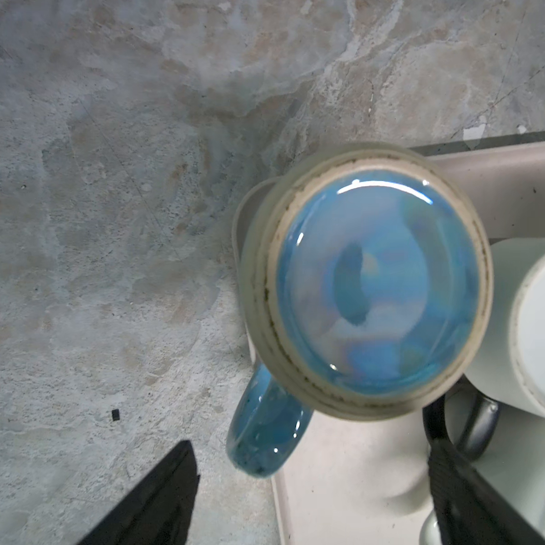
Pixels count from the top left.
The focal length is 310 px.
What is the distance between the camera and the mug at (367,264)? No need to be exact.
roughly 4 in
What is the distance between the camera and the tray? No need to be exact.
roughly 8 in
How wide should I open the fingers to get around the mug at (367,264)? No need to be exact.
roughly 3 in
